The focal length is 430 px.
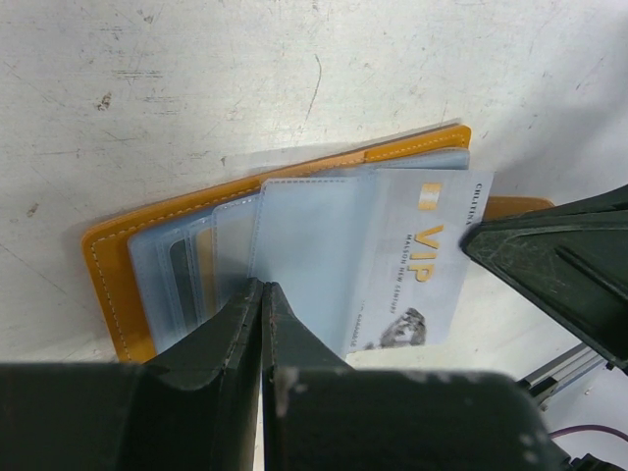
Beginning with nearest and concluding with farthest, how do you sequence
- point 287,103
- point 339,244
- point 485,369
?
1. point 287,103
2. point 339,244
3. point 485,369

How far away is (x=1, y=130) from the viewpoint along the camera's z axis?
3.63 inches

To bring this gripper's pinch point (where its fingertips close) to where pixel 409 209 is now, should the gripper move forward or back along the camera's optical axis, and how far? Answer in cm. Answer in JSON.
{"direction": "forward", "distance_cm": 2.7}

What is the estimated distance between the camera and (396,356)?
0.26 metres

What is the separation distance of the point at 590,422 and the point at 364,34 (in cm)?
75.2

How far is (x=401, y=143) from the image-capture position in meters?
0.17

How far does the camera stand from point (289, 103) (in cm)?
13.5

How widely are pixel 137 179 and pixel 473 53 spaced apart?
0.14 meters

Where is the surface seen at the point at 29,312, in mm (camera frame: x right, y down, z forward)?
(-83, 22, 116)

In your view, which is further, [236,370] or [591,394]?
[591,394]

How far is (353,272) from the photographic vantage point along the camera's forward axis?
0.582 feet

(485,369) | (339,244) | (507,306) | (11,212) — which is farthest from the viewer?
(485,369)

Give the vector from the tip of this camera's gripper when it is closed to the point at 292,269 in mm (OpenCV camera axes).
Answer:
(10, -6, 10)

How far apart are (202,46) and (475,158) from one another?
147 mm

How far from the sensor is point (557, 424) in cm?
67.9

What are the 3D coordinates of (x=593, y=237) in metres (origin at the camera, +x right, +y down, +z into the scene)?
(0.111, 0.001, 0.178)

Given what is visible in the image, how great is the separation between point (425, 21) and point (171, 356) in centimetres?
13.9

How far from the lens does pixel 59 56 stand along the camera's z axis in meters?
0.09

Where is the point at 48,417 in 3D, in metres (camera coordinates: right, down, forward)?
(-0.019, 0.013, 0.029)

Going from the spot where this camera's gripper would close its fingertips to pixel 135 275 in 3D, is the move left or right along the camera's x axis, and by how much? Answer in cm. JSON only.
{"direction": "left", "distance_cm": 3.5}

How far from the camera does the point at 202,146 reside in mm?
124

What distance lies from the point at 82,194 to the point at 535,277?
17.5cm

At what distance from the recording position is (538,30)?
0.19m

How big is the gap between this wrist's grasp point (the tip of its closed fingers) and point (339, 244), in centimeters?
3.7

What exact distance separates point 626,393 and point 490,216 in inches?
24.50

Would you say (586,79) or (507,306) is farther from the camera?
(507,306)

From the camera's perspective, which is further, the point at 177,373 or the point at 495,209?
the point at 495,209
